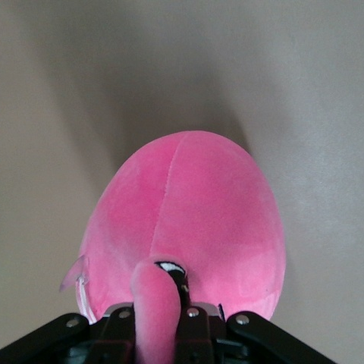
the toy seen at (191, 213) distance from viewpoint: 17.3 centimeters.
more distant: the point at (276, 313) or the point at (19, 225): The point at (19, 225).
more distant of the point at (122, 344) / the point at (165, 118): The point at (165, 118).
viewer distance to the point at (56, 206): 41.1 centimeters.
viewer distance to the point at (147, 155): 21.0 centimeters.
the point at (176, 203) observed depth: 17.7 centimeters.
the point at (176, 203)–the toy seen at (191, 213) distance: 1.1 centimeters.
